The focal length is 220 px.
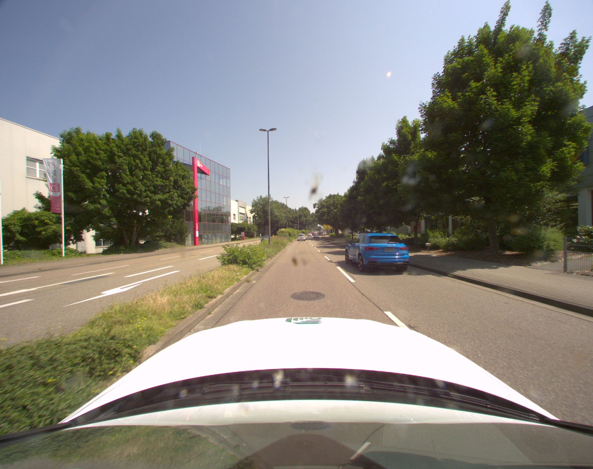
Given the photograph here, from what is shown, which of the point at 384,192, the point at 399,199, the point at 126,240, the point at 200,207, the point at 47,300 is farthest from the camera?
the point at 200,207

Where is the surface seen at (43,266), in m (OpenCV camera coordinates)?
(-15.25, 1.96, 13.17)

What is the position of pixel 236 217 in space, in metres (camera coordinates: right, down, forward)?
(-22.36, -5.24, 77.62)

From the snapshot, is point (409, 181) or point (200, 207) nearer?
point (409, 181)

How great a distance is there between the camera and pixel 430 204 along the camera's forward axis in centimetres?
1132

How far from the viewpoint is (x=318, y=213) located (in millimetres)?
56448

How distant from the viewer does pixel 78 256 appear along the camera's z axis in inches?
693

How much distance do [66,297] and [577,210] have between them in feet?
80.5

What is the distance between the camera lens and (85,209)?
18.2m

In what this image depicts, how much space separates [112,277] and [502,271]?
48.1 feet

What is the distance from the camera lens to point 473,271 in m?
7.83

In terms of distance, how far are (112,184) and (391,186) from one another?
2516cm

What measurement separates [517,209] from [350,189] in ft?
61.3

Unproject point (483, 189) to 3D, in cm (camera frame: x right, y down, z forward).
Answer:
(804, -191, 973)

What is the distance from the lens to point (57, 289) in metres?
7.19

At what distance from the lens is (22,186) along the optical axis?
2205cm

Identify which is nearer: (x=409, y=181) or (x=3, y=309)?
(x=3, y=309)

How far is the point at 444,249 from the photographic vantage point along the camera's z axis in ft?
47.1

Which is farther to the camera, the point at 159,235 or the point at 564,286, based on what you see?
the point at 159,235

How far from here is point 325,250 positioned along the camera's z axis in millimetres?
21479

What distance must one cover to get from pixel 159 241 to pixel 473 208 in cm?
3592

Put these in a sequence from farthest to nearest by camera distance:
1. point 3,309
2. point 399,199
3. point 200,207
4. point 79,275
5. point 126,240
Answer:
point 200,207 > point 126,240 > point 399,199 > point 79,275 > point 3,309

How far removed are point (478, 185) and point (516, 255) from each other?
11.5 feet
